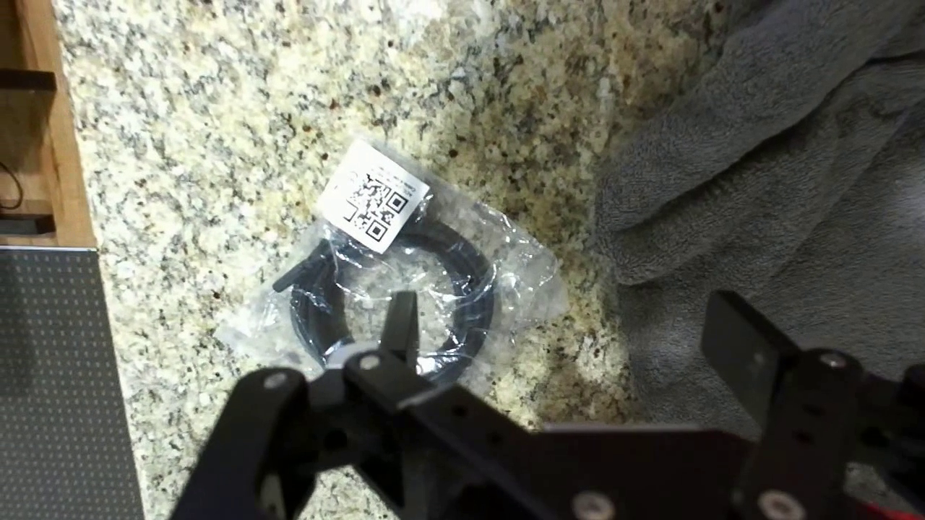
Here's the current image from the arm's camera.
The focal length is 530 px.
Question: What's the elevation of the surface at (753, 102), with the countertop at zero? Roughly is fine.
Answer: Its height is 6 cm.

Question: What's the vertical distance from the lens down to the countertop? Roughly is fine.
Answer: It's 34 cm up.

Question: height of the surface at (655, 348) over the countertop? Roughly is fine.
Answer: Its height is 2 cm.

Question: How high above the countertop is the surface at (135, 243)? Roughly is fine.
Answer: It's 0 cm up.

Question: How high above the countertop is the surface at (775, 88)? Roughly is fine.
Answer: Its height is 6 cm.

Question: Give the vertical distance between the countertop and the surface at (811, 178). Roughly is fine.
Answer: It's 5 cm up.

